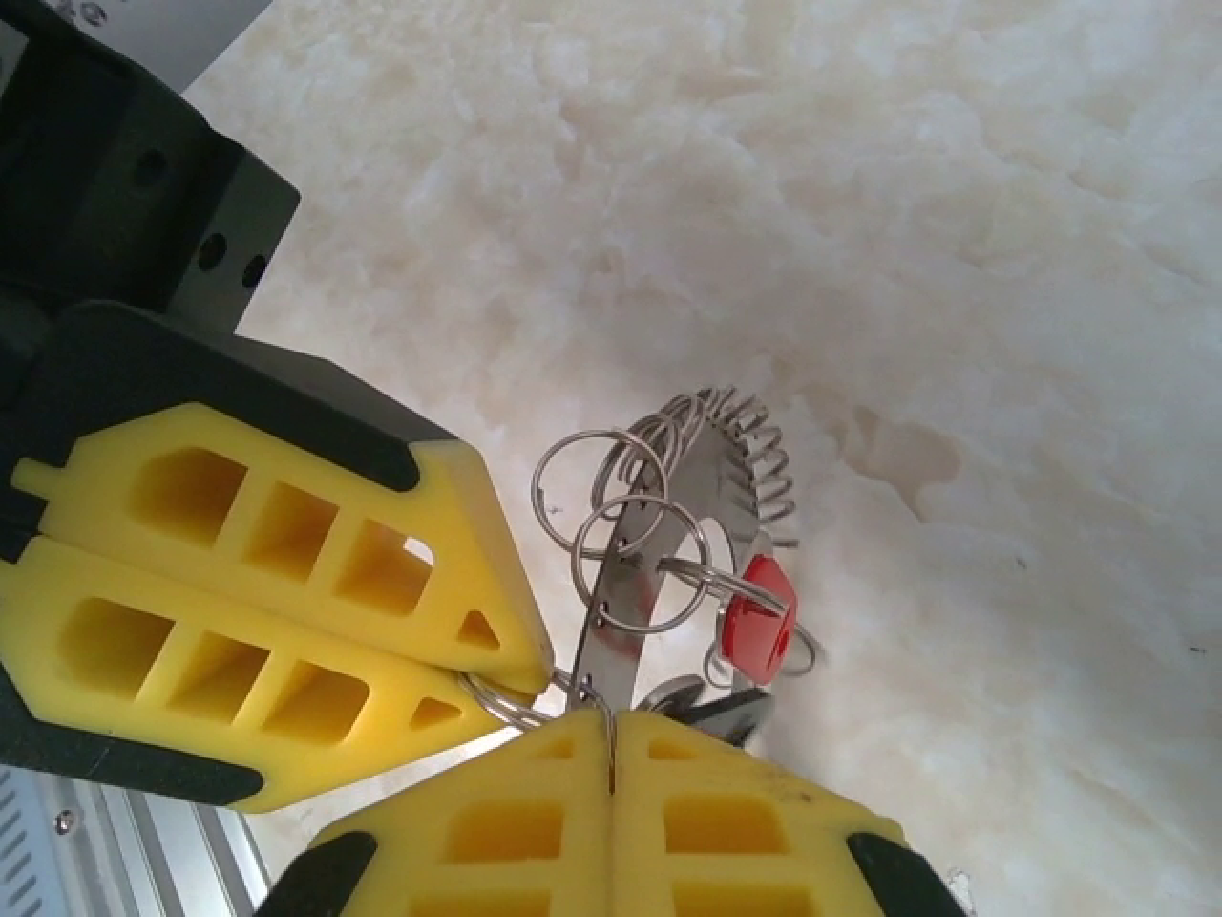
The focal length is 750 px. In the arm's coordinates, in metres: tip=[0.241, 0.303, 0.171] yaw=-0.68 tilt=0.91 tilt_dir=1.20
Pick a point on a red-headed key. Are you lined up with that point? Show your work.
Red-headed key: at (757, 635)
Going straight down, the gripper lands at: (805, 766)
Gap right in the image ≈ 0.007 m (measured parallel to the ground, though from here the point appears left of the landing spot)
Gap up in the image ≈ 0.023 m
Image right, in the arm's axes = (cos(yaw), sin(yaw)) = (cos(-0.68), sin(-0.68)) = (0.778, -0.629)
Image up, in the arm's axes = (-sin(yaw), cos(yaw)) = (0.629, 0.778)
Move = gap right · image right + gap up · image up = 0.007 · (0.778, -0.629) + 0.023 · (0.629, 0.778) = (0.020, 0.013) m
Goal = tip + move = (0.241, 0.303) + (0.020, 0.013) = (0.261, 0.316) m
Length of the move = √(0.020² + 0.013²) = 0.024 m
Lined up (within 0.02 m)? 0.024 ≥ 0.02, so no
